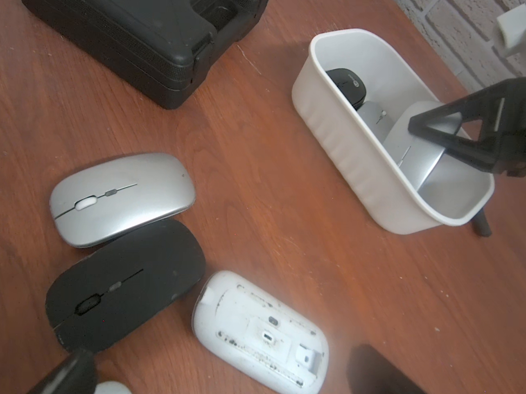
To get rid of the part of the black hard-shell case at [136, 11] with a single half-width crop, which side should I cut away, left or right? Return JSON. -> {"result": "left"}
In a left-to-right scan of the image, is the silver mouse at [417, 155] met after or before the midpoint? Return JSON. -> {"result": "after"}
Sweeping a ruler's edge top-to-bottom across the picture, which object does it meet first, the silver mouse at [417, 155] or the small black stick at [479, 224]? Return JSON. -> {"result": "the silver mouse"}
